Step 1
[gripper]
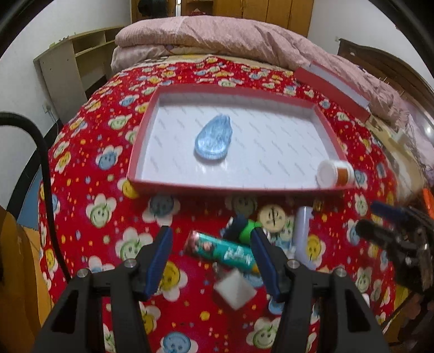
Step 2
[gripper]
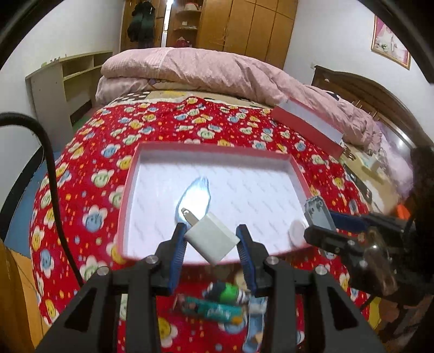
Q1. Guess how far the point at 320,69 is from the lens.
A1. Depth: 1.469 m.

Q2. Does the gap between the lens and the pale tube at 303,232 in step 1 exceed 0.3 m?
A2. no

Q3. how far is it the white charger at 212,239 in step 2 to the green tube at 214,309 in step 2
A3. The distance is about 0.112 m.

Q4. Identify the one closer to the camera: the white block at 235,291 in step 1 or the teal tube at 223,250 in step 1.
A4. That would be the white block.

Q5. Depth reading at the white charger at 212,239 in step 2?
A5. About 0.101 m.

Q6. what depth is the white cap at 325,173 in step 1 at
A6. About 0.189 m.

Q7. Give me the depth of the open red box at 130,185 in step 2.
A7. About 0.205 m.

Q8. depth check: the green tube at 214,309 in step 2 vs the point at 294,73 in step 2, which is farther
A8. It would be the point at 294,73 in step 2.

